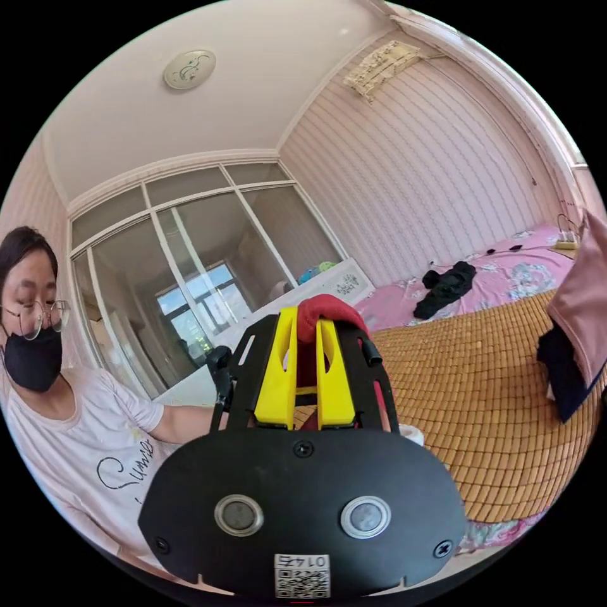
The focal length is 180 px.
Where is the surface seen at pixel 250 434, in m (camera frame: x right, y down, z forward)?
(-0.017, 0.040, 0.047)

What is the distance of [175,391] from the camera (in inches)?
46.36

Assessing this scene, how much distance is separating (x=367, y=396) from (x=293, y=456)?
0.04m

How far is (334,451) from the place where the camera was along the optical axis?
1.67 inches

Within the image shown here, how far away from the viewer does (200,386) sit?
129.2 centimetres

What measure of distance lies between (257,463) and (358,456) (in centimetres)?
3.0

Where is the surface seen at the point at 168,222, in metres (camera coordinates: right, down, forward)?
(-1.375, -0.884, 1.351)

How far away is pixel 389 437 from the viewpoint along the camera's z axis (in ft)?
0.14

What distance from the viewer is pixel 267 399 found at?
6.4cm

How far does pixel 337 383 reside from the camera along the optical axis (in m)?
0.07

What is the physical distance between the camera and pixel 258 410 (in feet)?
0.20

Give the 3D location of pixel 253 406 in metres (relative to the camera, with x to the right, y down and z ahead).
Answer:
(-0.019, 0.037, 0.061)

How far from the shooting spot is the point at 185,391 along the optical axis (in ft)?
4.00

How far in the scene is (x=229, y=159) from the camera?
1664 mm

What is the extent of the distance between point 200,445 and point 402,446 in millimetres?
65

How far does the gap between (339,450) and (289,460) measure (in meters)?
0.01
